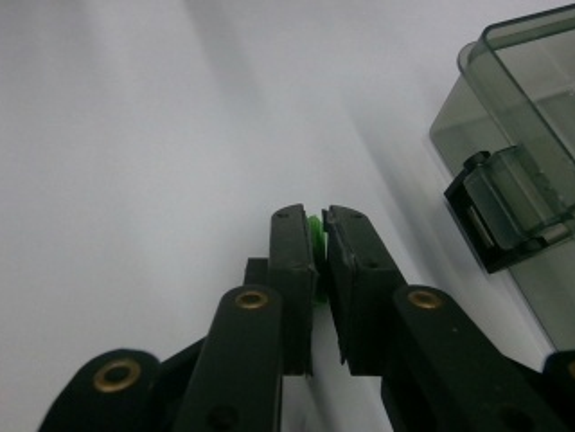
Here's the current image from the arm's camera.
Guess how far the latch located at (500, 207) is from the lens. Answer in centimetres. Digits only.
9.3
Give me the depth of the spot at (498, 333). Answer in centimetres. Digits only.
10.8
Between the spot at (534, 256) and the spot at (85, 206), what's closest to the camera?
spot at (534, 256)
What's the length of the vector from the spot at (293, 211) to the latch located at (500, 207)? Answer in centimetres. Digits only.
4.9
